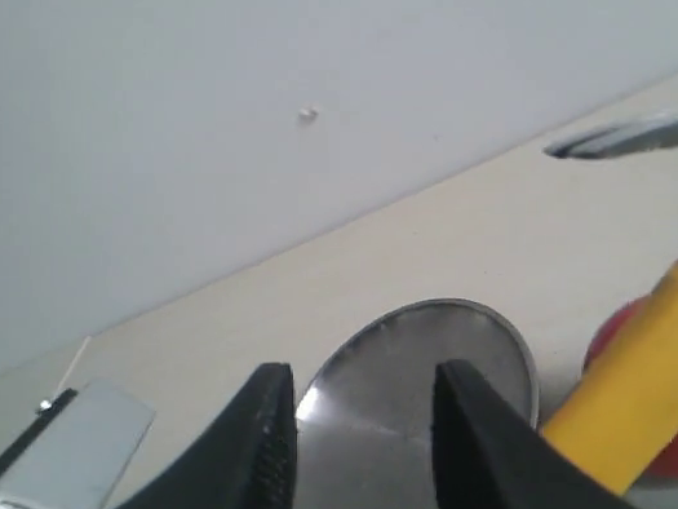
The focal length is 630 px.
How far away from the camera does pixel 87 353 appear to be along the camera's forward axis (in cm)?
88.3

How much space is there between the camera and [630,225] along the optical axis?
41.6 cm

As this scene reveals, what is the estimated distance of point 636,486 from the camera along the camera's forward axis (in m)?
0.28

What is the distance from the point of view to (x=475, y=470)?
89 millimetres

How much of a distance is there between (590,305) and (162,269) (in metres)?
0.52

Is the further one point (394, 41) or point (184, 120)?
point (184, 120)

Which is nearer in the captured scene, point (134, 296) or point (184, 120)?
point (184, 120)

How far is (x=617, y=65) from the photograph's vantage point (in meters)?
0.49

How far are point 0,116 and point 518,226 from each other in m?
0.49

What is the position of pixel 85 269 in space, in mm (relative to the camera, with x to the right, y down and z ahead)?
(-305, 17, 783)

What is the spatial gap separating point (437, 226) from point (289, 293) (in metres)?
0.17

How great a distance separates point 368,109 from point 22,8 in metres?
0.30

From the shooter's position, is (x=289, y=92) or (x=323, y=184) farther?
(x=323, y=184)

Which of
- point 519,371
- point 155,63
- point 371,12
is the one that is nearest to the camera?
point 519,371

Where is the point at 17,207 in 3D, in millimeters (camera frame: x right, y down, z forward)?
(-354, -53, 717)

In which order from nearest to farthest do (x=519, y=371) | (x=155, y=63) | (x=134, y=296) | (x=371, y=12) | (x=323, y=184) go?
1. (x=519, y=371)
2. (x=371, y=12)
3. (x=155, y=63)
4. (x=323, y=184)
5. (x=134, y=296)

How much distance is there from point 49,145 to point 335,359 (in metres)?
0.37

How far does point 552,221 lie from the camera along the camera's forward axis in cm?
46.7

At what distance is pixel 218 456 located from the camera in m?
0.09

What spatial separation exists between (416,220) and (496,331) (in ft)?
0.63

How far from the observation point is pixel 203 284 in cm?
77.1

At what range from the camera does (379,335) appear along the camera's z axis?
19.25 inches

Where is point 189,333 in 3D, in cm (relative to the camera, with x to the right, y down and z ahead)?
(-16.8, 8.9, 72.5)
